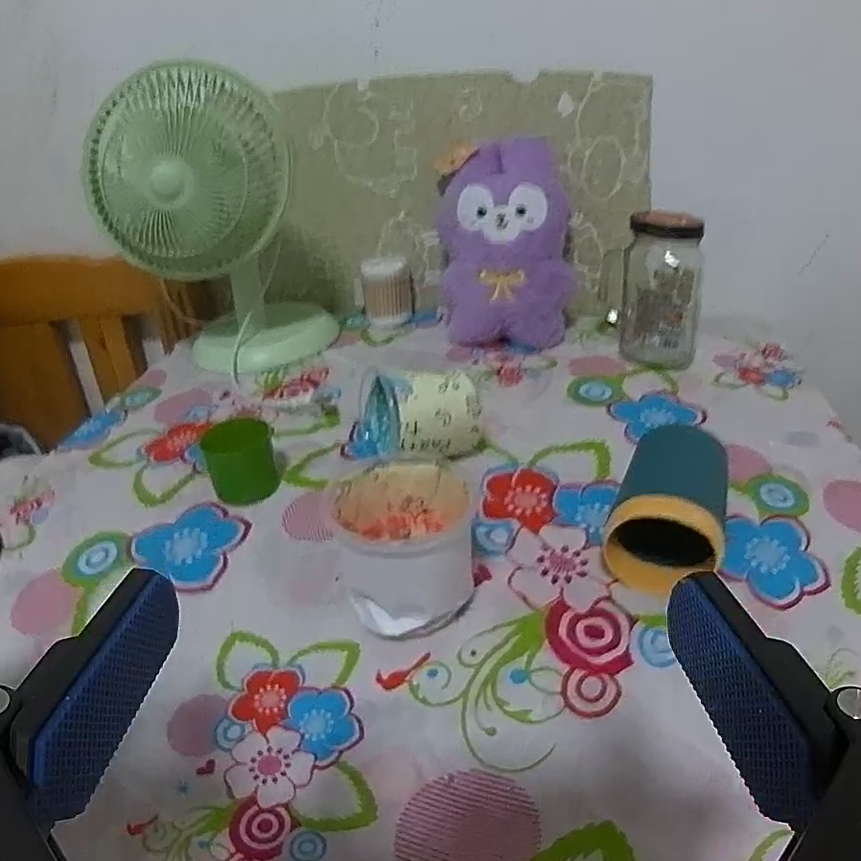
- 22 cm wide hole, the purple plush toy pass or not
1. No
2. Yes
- 2. Yes
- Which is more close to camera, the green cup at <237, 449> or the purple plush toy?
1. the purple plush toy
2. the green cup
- 2. the green cup
